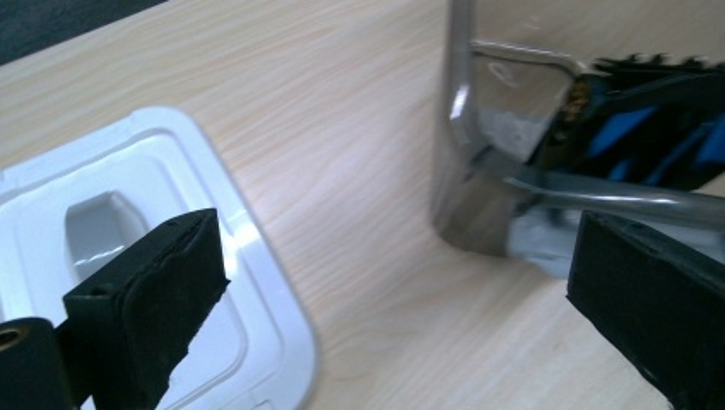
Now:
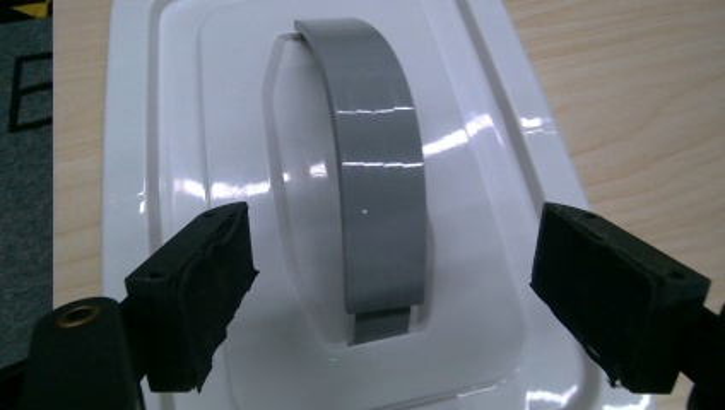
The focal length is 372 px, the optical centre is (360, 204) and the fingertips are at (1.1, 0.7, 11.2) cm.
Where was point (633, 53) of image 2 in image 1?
[301, 143]
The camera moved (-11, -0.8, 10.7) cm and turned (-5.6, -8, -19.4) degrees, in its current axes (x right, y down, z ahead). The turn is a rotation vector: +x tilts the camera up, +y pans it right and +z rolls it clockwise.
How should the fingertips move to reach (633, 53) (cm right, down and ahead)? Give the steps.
Same point in image 1: (301, 143)
Lens distortion: small
With the camera's turn undone = (301, 143) rotated by (5.6, 8, 19.4) degrees = (382, 98)
Parallax in x = 382 - 633 = -251 px
Pixels from centre = 382 - 360 = 22 px
Depth = (focal length · move right - pixels from centre · move ahead) / parallax = (372 · (-11) - 22 · 10.7) / (-251) = (-4092 - 235.4) / (-251) = -4327.4 / (-251) = 17.2 cm
Right of the camera ≈ 12.8 cm
Down from the camera ≈ -7.1 cm
From the fingertips = (right, down, depth) - fingertips = (12.8, -7.1, 17.2) - (1.1, 0.7, 11.2) = (11.7, -7.8, 6.0) cm
Is that point where the fingertips would close? no
